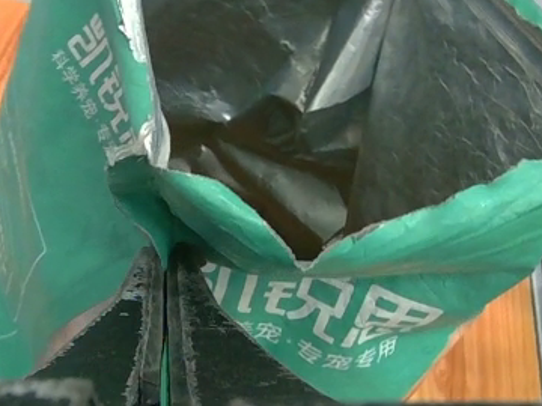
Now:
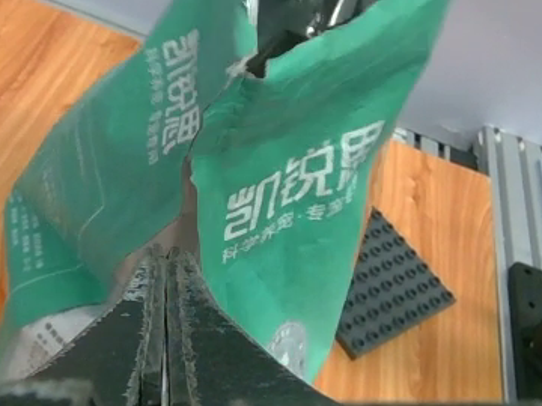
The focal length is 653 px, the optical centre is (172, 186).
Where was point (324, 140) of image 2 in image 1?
moved
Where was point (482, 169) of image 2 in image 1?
hidden
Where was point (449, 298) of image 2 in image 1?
hidden
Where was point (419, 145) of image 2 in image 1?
hidden
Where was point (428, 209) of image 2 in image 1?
hidden
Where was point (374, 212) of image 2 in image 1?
hidden
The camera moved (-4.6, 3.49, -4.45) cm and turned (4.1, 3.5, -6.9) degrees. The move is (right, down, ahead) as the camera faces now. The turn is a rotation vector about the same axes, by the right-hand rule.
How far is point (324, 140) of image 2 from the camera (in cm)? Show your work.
In image 1: it moved, so can't triangulate
Depth by eye ≈ 19.0 cm
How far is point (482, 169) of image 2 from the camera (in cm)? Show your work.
In image 1: hidden, so can't triangulate
Depth by eye ≈ 74.7 cm
